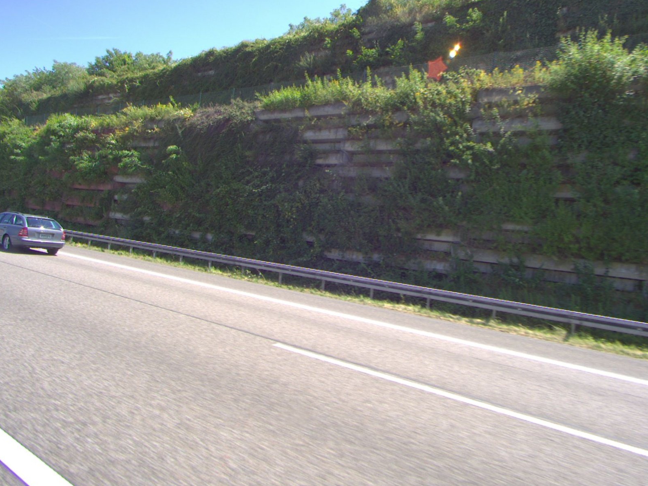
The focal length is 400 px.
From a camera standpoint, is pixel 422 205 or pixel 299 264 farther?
pixel 299 264

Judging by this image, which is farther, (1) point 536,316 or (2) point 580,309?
(2) point 580,309

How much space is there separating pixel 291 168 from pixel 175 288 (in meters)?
10.6

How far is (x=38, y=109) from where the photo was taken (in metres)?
49.6

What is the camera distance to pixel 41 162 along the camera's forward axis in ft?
113

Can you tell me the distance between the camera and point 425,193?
1622cm

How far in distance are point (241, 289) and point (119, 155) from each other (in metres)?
19.9

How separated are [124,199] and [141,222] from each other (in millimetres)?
2785

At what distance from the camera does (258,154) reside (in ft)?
71.1

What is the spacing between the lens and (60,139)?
32035mm

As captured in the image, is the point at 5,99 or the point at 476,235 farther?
the point at 5,99

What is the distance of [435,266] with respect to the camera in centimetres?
1550

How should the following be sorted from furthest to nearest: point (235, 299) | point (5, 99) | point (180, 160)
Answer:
point (5, 99) → point (180, 160) → point (235, 299)

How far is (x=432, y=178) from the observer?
53.0 ft

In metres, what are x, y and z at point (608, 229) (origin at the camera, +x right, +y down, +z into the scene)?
(9.00, -0.40, 12.56)

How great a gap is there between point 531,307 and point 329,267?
875 cm

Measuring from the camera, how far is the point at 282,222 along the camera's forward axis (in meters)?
19.4

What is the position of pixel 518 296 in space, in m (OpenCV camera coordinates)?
(6.73, 1.76, 13.69)

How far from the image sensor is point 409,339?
8.05 meters

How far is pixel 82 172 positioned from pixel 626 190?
104 feet

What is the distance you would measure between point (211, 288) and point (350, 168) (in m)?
9.23

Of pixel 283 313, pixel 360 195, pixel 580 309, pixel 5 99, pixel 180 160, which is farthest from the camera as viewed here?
pixel 5 99

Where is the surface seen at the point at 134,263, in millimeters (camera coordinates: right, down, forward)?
(-8142, 839, 17452)
